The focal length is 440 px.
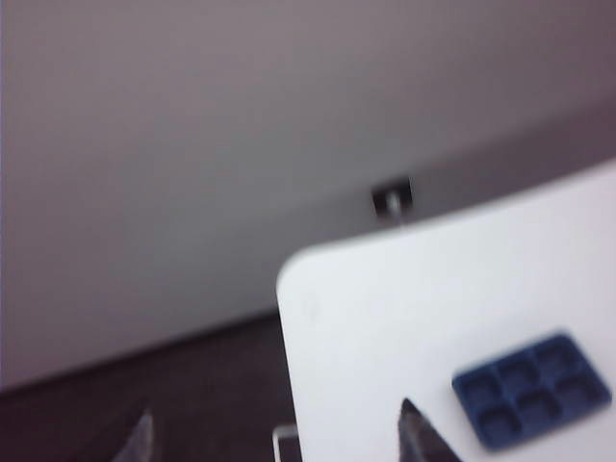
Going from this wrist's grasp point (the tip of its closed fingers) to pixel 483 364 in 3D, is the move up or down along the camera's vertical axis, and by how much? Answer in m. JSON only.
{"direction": "down", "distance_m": 0.077}

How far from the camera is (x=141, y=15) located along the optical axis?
613mm

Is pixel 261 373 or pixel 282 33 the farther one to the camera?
pixel 261 373

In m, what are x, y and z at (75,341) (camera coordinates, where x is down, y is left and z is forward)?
(0.289, 0.638, 1.165)

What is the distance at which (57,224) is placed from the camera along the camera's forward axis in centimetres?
85.9

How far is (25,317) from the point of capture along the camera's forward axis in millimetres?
1053

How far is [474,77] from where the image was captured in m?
0.77

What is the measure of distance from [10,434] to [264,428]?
825 mm

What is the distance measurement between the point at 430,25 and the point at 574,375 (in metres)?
0.55

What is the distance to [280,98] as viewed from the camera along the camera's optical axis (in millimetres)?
739

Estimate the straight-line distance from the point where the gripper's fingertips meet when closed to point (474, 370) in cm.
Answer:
33.4

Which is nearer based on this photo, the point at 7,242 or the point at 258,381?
the point at 7,242

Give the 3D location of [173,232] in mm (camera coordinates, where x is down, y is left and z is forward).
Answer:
(1, 303, 931)

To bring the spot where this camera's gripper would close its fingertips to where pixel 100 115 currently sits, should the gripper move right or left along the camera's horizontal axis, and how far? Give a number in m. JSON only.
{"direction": "left", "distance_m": 0.338}

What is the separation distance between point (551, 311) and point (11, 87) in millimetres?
774

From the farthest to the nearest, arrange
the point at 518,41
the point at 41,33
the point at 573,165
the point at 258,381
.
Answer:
the point at 258,381 → the point at 573,165 → the point at 518,41 → the point at 41,33

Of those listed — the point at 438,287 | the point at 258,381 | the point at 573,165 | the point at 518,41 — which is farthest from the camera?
the point at 258,381

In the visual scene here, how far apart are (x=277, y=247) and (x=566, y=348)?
2.354ft

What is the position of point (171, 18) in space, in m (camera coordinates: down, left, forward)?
(-0.302, 0.204, 0.622)

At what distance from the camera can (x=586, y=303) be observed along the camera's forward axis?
0.42 m

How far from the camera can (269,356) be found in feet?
4.02

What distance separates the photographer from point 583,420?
363 mm

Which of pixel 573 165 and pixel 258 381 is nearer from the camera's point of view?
pixel 573 165

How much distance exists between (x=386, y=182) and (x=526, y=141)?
297 millimetres

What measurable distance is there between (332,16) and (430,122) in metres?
0.28

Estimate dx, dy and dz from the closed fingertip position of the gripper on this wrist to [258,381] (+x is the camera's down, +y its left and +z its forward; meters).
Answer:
(0.370, 0.148, 1.099)

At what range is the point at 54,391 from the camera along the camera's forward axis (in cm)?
135.4
